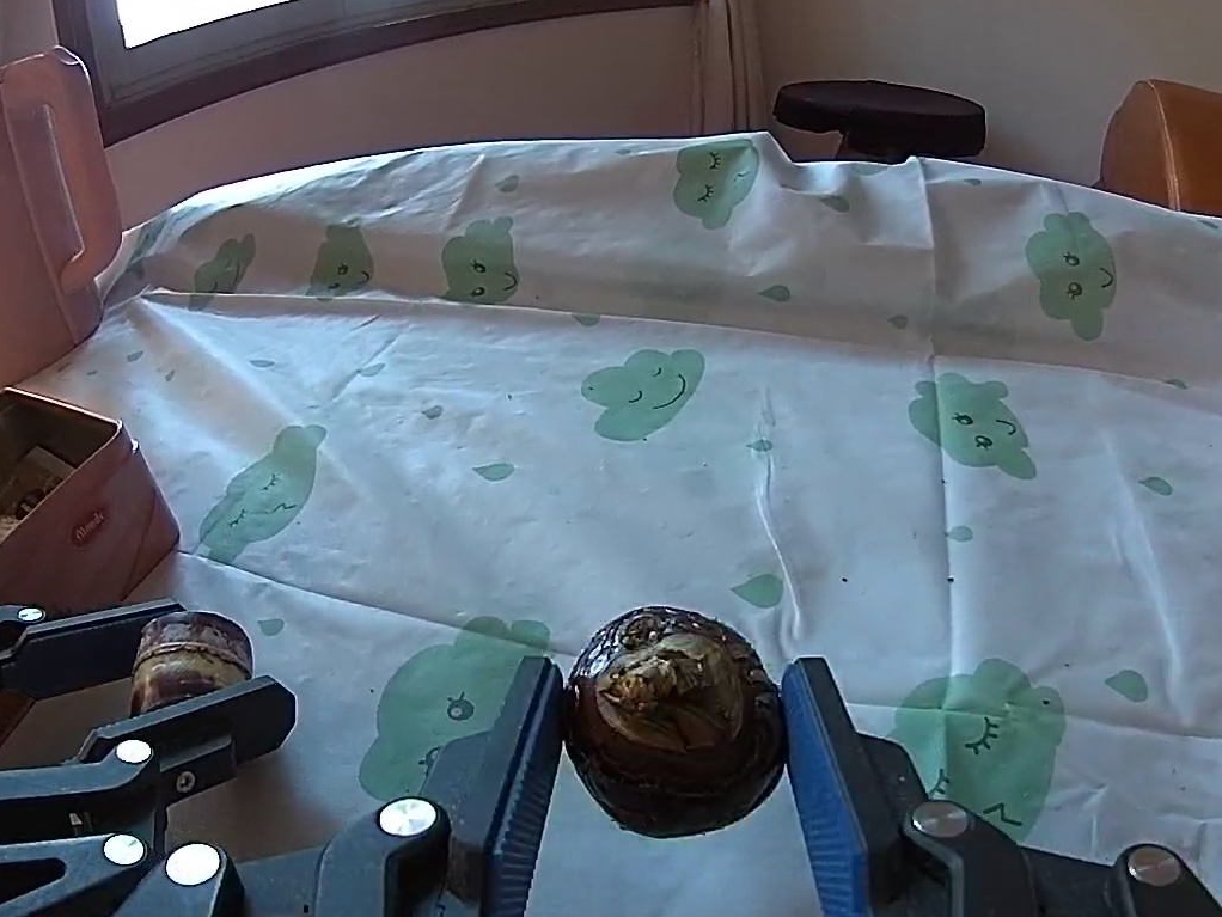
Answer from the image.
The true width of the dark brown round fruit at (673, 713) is 3.4 centimetres.
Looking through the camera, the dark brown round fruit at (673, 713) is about 10.7 centimetres away.
